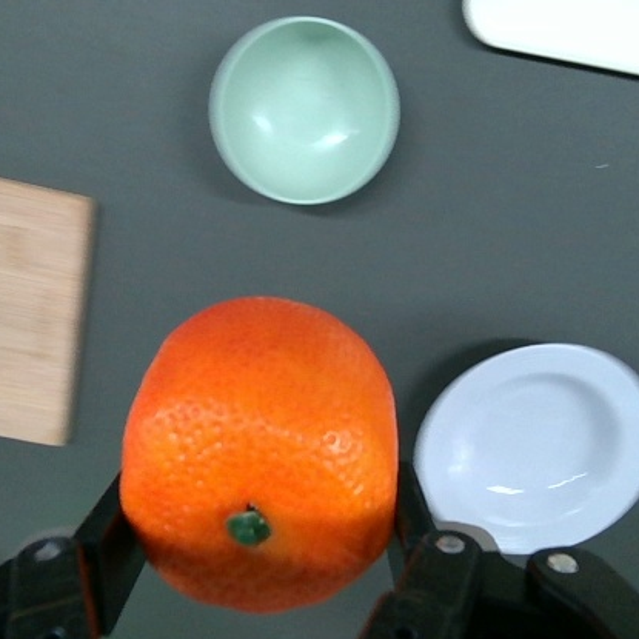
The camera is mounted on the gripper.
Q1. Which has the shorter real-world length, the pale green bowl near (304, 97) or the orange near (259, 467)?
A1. the orange

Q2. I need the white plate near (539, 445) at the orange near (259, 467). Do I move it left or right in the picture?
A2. left

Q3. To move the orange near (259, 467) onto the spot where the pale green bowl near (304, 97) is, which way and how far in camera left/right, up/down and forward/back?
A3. right 0.8 cm, then up 19.2 cm, then forward 36.4 cm

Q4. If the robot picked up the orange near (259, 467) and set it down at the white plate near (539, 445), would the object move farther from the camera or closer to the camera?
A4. farther

